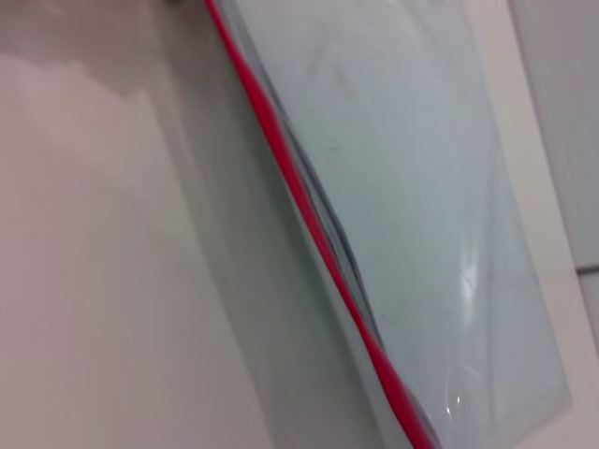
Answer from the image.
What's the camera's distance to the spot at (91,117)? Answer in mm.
220 mm
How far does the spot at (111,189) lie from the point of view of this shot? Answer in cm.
22.0 cm
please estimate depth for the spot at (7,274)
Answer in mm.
193 mm
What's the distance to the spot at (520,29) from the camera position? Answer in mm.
413 mm
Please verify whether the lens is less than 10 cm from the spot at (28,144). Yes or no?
No
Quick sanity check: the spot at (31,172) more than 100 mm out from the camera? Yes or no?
Yes
